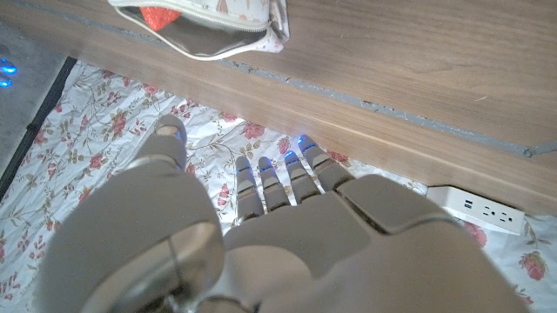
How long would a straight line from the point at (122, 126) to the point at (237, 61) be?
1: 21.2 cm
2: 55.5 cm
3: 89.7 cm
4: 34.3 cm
2

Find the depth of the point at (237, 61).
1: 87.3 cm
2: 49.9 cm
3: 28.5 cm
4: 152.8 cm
3

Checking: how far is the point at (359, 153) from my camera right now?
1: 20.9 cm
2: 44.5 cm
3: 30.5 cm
2

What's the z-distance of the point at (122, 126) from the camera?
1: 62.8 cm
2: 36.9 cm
1

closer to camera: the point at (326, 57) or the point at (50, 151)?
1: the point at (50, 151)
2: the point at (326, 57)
2

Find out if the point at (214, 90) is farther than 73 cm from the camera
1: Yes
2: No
2

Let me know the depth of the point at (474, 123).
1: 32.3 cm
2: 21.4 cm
2

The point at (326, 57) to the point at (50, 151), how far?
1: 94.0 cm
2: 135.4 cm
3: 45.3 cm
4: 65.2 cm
1

